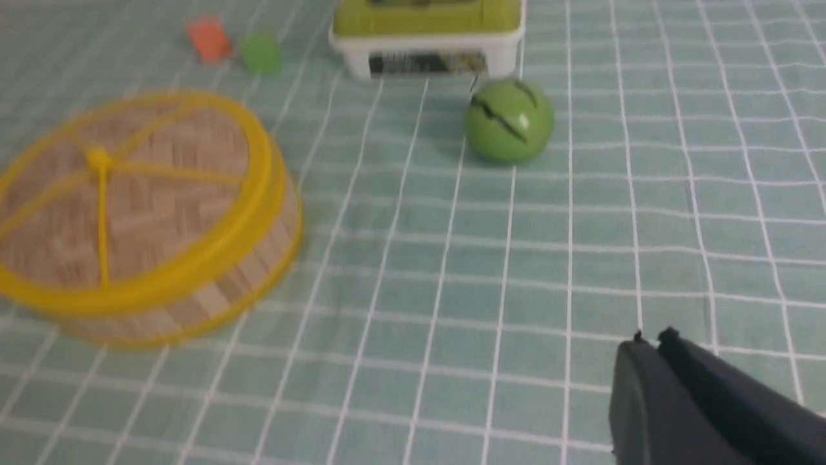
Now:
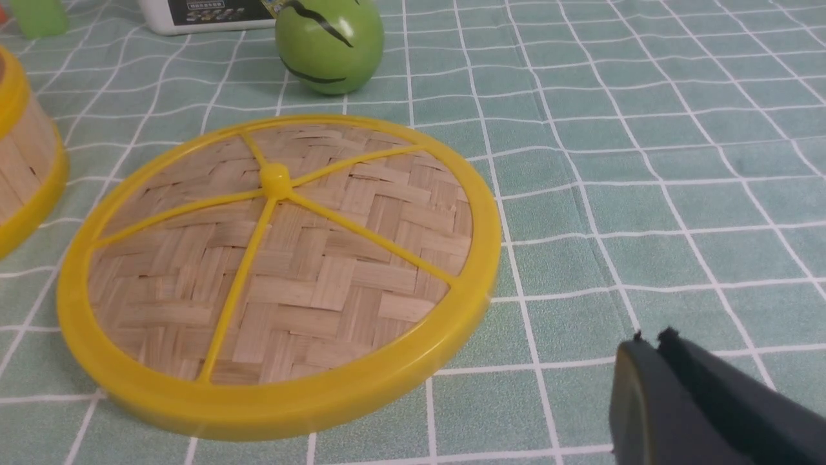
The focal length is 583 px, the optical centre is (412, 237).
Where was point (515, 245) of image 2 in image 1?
hidden
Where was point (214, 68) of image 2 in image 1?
[405, 125]
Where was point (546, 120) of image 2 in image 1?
[692, 214]
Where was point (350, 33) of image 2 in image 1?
[526, 125]
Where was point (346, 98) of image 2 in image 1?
[514, 168]
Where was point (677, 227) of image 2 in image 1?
[786, 349]
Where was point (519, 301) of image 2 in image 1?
hidden
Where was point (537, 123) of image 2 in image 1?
[684, 217]
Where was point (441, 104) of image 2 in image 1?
[598, 185]
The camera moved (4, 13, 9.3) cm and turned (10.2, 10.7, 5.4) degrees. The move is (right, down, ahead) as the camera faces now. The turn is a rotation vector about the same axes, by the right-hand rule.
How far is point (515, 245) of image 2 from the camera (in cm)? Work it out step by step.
Match in image 1: hidden, so can't triangulate
Estimated depth: about 31.0 cm
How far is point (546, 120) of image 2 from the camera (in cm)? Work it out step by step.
Match in image 1: (692, 214)
Lens distortion: small
Corrected for the turn = (692, 214) rotated by (-10.2, -10.7, -5.4) degrees = (570, 297)
Shift in y = 297 - 120 = 177 px
Pixels from centre = 297 - 237 = 60 px
Depth = (focal length * move down - pixels from centre * move ahead) / shift = (583 * 13 - 60 * 9.3) / 177 = (7579 - 558) / 177 = 7021 / 177 = 39.7 cm
